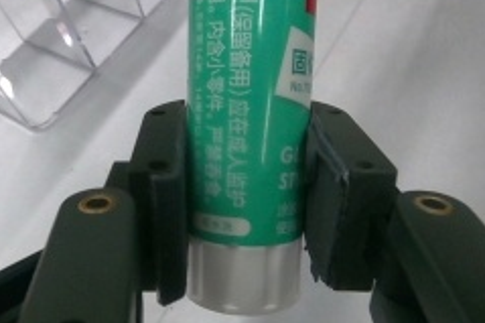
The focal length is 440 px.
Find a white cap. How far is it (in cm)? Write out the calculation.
Position in the image: (244, 277)
Endpoints: (244, 314), (245, 247)
Size in pixels = √((245 - 244)² + (314 - 247)²) = 67 px
True size ≈ 1.6 cm
Depth = focal length · true size / size in pixels = 440 · 1.6 / 67 = 10.5 cm
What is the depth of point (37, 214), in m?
0.19
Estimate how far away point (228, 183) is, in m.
0.10
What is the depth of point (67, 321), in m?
0.06
